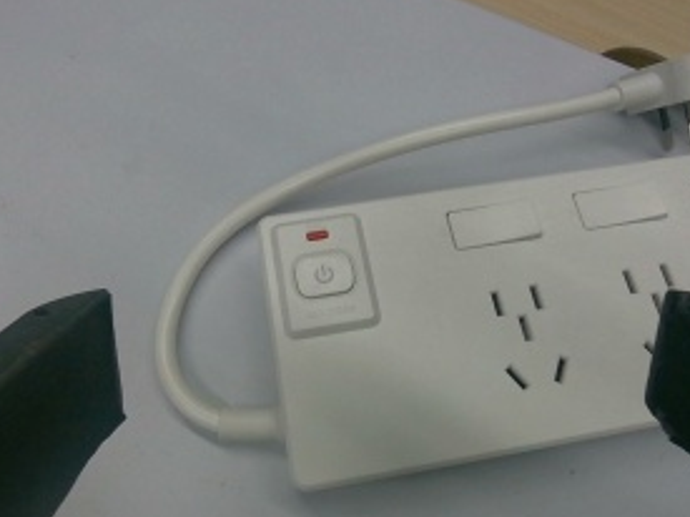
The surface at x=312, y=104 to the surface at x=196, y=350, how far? Roughly 11 cm in a straight line.
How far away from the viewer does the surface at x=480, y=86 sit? Somewhere near 23 cm.
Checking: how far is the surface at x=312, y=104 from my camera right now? Approximately 23 cm.
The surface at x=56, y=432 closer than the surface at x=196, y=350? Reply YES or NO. YES
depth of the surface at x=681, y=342 8 cm, roughly.
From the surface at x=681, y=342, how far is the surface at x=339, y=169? roughly 13 cm
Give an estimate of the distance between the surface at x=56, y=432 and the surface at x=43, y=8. About 24 cm apart.
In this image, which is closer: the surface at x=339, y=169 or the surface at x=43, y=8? That would be the surface at x=339, y=169.
